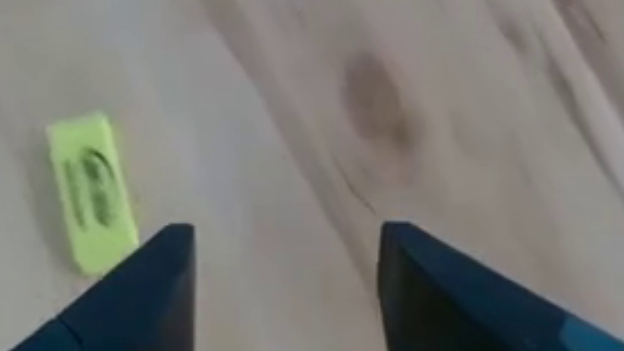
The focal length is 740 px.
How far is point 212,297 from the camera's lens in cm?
23.5

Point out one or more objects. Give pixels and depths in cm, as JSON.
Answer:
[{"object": "yellow eraser", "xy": [89, 192], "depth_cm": 23.3}, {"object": "bare wooden table", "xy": [508, 12], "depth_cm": 24.1}]

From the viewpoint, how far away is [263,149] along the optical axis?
0.237 meters

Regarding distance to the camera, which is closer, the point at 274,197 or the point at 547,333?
the point at 547,333

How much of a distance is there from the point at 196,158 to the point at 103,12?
0.191 feet

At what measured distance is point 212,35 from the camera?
0.781 ft

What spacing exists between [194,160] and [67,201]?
4.3 centimetres

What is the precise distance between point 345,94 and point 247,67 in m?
0.033

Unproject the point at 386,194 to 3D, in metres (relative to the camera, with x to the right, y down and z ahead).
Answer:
(0.022, 0.006, 0.237)

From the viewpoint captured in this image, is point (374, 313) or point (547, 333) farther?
point (374, 313)

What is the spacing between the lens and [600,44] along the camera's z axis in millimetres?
241

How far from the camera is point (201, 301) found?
0.770 ft

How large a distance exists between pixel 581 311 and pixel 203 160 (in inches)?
4.90

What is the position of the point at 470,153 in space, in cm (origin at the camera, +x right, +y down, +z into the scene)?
(4.8, -0.7, 23.9)

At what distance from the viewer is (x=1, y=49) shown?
9.31 inches

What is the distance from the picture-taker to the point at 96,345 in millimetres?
67

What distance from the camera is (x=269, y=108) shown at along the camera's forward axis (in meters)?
0.238
